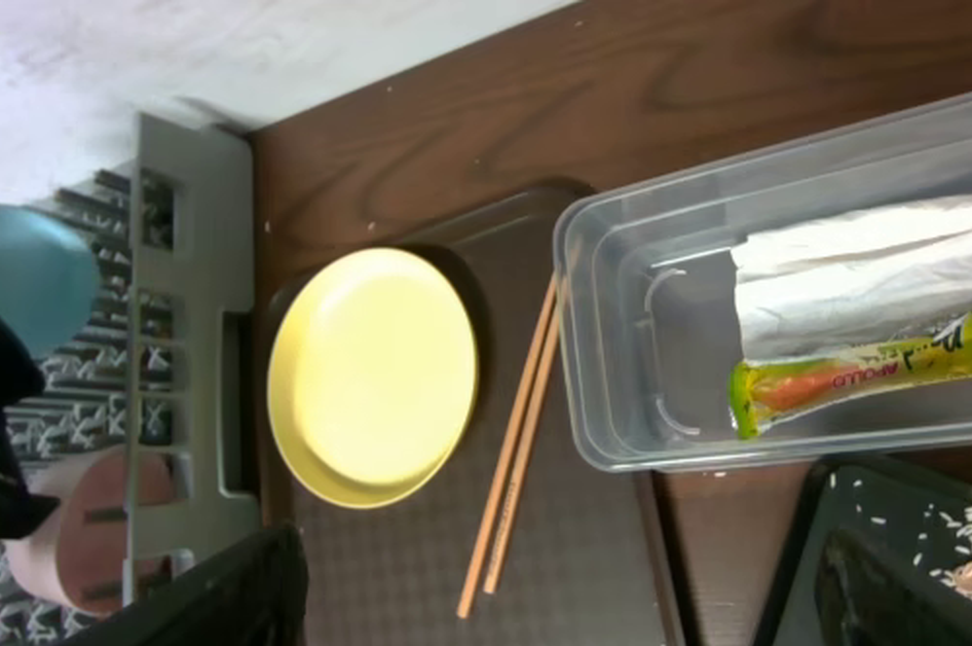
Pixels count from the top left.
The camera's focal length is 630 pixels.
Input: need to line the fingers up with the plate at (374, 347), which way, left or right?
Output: left
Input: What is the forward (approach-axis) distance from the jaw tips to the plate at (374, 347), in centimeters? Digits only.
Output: 35.7
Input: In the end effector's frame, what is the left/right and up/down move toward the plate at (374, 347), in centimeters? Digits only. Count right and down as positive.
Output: [-13.6, 12.5]
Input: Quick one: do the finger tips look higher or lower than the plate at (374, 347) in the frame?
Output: lower
